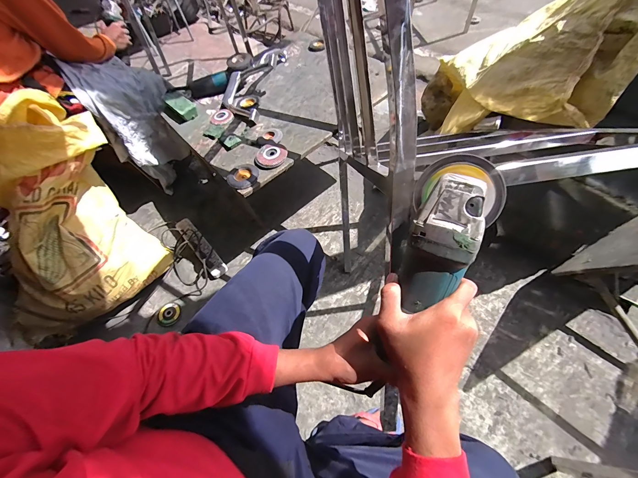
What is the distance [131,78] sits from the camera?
1.024m

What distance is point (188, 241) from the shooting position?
1.113 metres

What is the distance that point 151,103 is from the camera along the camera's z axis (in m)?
1.067

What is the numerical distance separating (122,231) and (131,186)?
0.499 m

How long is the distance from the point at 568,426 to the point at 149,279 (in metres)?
1.424

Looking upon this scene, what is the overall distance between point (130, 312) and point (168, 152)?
703 mm

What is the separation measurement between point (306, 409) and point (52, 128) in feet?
3.607

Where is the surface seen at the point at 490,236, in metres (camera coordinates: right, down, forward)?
(0.694, -0.010, 1.107)

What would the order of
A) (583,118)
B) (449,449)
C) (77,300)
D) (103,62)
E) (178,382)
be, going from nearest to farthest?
(449,449) < (178,382) < (583,118) < (77,300) < (103,62)

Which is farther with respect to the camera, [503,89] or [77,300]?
[77,300]

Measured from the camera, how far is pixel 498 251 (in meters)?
1.091

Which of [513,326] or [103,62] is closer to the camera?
[513,326]

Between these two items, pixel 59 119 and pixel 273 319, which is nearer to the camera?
pixel 273 319

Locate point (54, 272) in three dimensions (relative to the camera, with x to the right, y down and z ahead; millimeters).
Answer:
(-796, 100, 825)

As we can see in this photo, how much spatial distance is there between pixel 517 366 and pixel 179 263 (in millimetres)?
1265

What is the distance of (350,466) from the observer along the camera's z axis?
39.5cm

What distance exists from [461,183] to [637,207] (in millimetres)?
863

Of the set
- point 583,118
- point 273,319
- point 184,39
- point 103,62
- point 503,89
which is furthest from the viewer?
point 184,39

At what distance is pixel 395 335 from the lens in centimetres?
27.4

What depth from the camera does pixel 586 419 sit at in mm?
776

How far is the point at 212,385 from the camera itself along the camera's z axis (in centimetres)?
32.1

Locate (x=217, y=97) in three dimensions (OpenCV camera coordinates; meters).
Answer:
(-0.405, -0.564, 1.089)

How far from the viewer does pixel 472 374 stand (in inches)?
33.99
